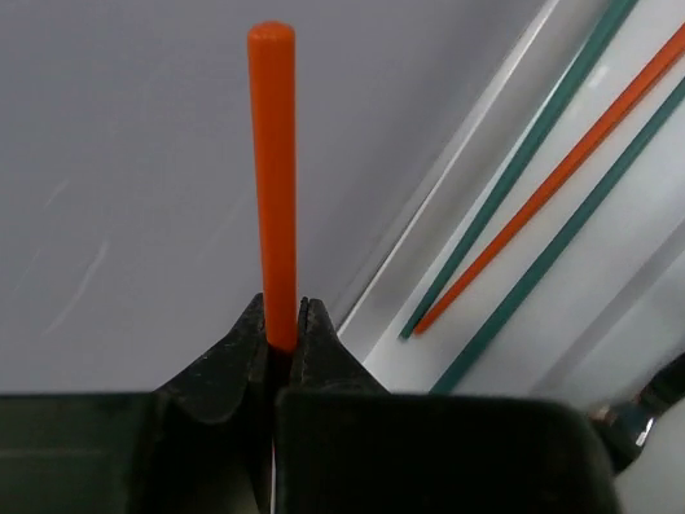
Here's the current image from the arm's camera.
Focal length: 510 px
Prompt: Which is at less depth: the spot at column 662, row 352 or the spot at column 18, row 317?
Response: The spot at column 662, row 352

Prompt: Work out how far the spot at column 112, row 222 is from the camera's viewpoint. Give it in inches.
Response: Roughly 8.5 inches

Prompt: The spot at column 45, row 348 — depth? Give it in inches.
Response: Roughly 9.5 inches

